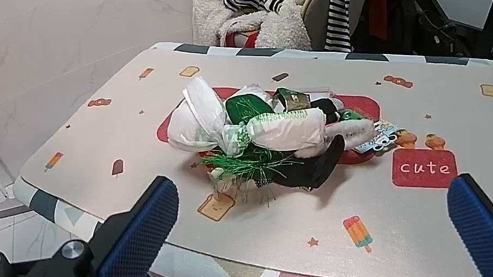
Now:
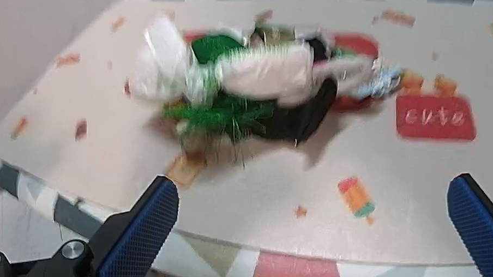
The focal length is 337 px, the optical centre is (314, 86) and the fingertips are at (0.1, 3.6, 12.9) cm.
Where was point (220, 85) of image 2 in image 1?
[251, 140]
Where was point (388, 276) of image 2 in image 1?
out of view
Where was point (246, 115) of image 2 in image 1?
[270, 164]
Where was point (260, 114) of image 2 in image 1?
[282, 164]
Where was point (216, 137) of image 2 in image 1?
[244, 181]
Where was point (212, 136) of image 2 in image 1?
[241, 180]
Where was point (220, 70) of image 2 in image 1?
[251, 129]
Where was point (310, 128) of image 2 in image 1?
[322, 177]
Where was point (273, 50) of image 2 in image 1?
[294, 114]
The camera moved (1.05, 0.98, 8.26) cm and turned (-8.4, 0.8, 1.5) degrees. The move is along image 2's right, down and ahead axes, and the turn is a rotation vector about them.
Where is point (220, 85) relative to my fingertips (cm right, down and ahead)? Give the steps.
Match in image 1: (251, 140)
Lens distortion: small
Without the rotation = (251, 140) rotated by (8.4, -0.8, -1.5) degrees = (248, 92)
Disparity in x = 248 - 220 = 28 px
Pixels from centre = 248 - 314 = -66 px
Depth = (focal length × move right - pixels from centre × move ahead) / disparity = (337 × 1.05 - (-66) × 8.26) / 28 = (353.85 - (-545.16)) / 28 = 899.01 / 28 = 32.1 cm
Right of the camera ≈ -9.2 cm
Down from the camera ≈ -0.1 cm
Offset = (right, down, depth) - fingertips = (-9.2, -0.1, 32.1) - (0.1, 3.6, 12.9) = (-9.3, -3.7, 19.2) cm
Is that point where the fingertips would close? no
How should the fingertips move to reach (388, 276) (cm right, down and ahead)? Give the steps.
Match in image 1: out of view, so can't triangulate
Depth ≈ 24.0 cm
Right of the camera ≈ 6.1 cm
Down from the camera ≈ 15.7 cm
Offset = (right, down, depth) - fingertips = (6.1, 15.7, 24.0) - (0.1, 3.6, 12.9) = (6.0, 12.1, 11.1) cm
Is that point where the fingertips would close? no
